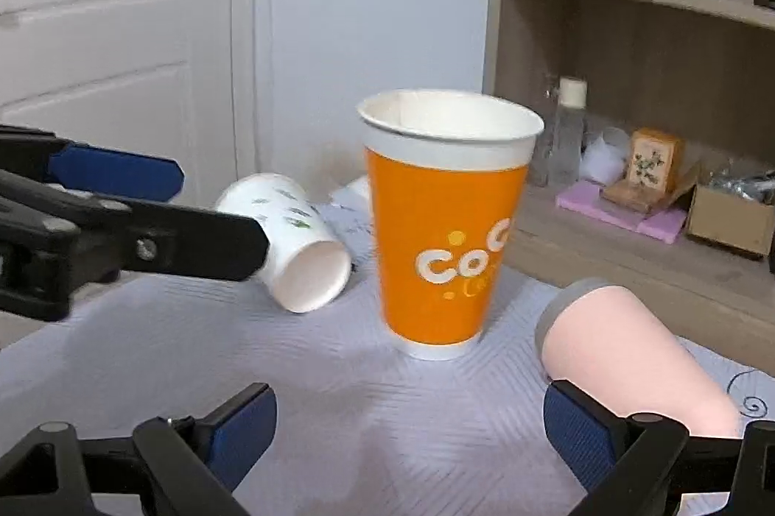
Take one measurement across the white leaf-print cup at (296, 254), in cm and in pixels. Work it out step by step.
True size ≈ 9.9 cm
Edges: (246, 177), (328, 303)
Size in the image = √((328 − 246)² + (303 − 177)²) = 150 px
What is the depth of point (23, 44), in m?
0.823
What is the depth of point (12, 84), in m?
0.835
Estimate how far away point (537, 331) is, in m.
0.278
